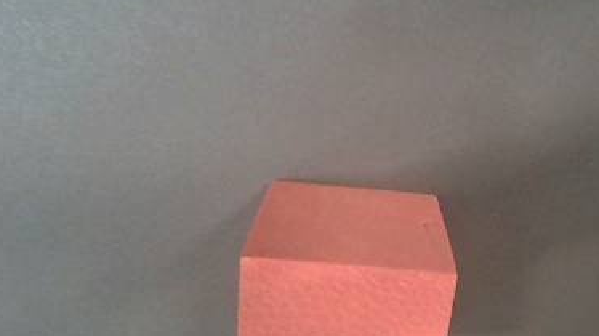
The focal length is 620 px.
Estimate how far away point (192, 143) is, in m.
0.22
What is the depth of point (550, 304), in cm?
24.0
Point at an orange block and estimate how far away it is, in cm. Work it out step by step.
Position in the image: (345, 317)
Edges: (237, 307), (449, 325)
Size in the image = √((449 − 237)² + (325 − 307)²) = 213 px
Physical size ≈ 5.9 cm
Depth = focal length × physical size ÷ size in the image = 620 × 5.9 ÷ 213 = 17.2 cm
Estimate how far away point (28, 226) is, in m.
0.23
